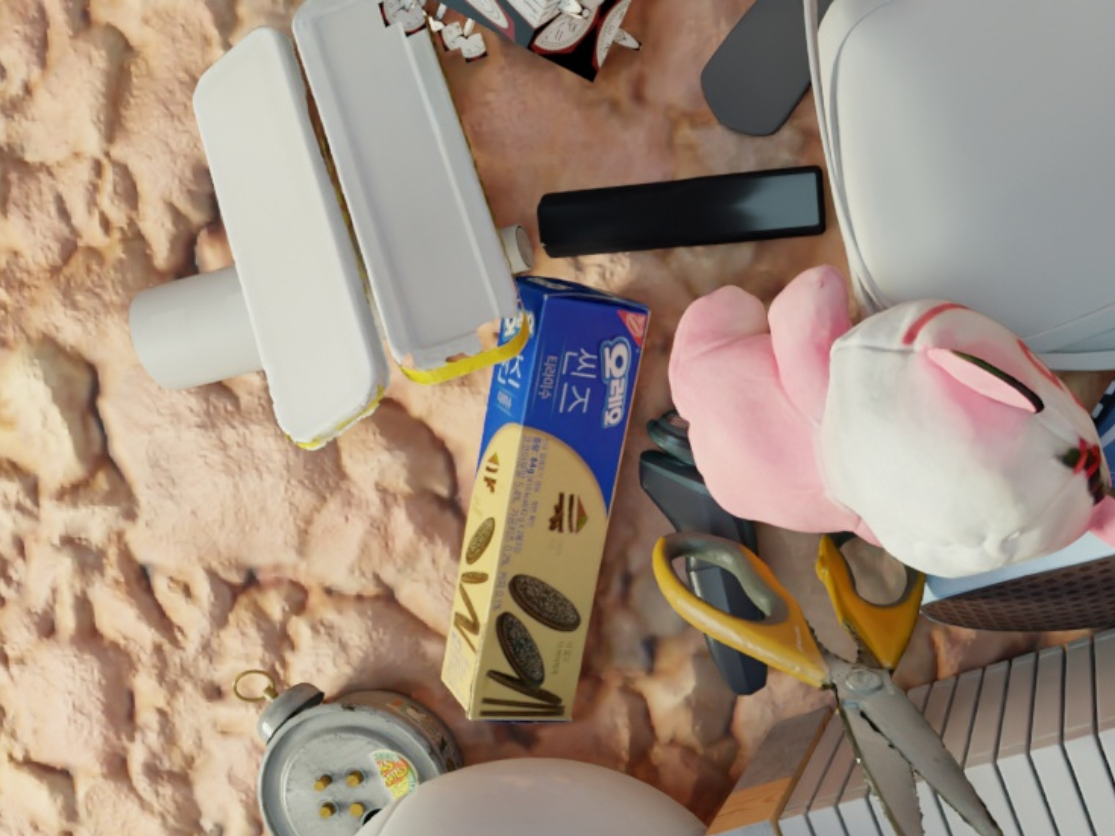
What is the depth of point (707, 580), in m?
0.647
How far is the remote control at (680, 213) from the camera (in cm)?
65.2
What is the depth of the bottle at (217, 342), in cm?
67.2
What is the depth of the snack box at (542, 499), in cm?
66.1
